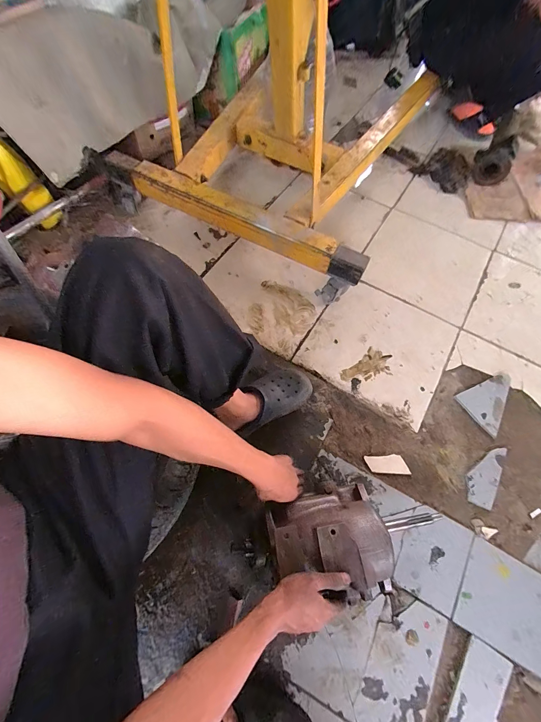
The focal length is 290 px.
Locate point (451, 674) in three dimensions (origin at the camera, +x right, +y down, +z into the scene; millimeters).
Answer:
(366, 637, 552)

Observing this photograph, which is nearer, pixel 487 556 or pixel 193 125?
pixel 487 556

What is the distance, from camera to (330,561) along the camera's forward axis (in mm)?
444

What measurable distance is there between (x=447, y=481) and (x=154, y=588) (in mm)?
729

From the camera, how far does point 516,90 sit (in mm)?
1249

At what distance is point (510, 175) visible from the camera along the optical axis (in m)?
1.270

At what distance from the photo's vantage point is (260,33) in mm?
1257

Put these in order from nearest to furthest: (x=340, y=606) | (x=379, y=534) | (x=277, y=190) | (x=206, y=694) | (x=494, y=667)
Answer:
1. (x=206, y=694)
2. (x=340, y=606)
3. (x=379, y=534)
4. (x=494, y=667)
5. (x=277, y=190)

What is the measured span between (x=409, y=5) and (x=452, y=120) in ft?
2.514

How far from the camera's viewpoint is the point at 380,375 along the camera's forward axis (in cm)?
85.2

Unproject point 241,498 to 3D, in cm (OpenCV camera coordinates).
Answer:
(-6.8, 32.8, 66.4)

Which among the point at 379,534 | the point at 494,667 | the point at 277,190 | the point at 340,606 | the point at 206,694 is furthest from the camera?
the point at 277,190

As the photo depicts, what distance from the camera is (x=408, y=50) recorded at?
1414 mm

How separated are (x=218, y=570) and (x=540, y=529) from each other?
2.554ft

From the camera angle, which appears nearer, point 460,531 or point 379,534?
point 379,534

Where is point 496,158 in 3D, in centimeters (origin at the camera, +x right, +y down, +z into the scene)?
(88.9, -78.9, 120.9)

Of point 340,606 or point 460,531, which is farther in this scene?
point 460,531

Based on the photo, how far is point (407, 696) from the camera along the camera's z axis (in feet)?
1.737

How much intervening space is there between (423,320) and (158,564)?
38.94 inches

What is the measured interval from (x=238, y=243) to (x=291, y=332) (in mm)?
400

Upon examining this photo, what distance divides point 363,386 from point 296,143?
2.824ft

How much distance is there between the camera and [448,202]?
120.6cm

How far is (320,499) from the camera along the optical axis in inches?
21.68
